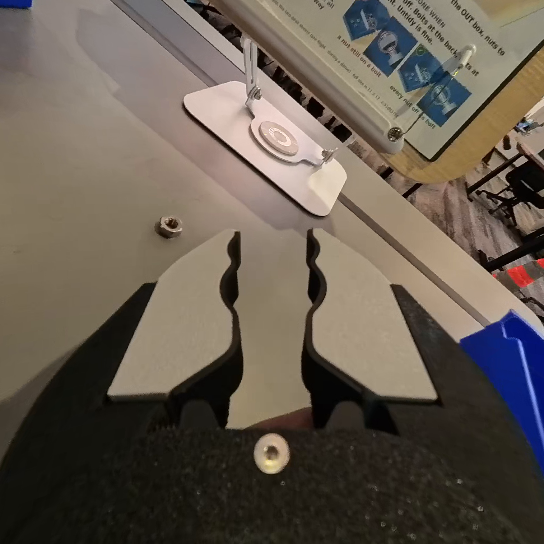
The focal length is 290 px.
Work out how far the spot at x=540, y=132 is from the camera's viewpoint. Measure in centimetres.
Around 475.5 centimetres
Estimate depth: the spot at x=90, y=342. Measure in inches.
Around 3.0 inches
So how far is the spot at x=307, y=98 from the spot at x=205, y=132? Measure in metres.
Around 2.579 metres
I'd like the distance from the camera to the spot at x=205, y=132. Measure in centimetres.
Around 32.6 centimetres
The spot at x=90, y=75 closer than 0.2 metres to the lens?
No
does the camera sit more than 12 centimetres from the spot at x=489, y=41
Yes
